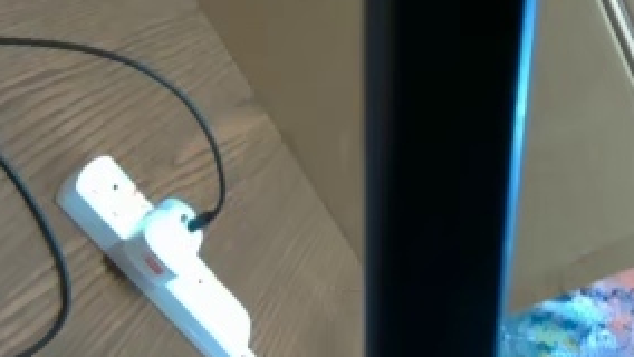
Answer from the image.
Which is more close to camera, the point at 601,81 or the point at 195,230?
point at 195,230
What's the distance between the point at 63,25 and the point at 601,81 in m? Number only.
0.598
From this vantage point, how far off is the point at 52,233 in m? Number only.
0.554
Seen from the camera, which is farther off, the point at 68,92 or the point at 619,97?
point at 619,97
Check whether the distance from the camera to the point at 63,25 is below 1 metre. (Y/N)
Y
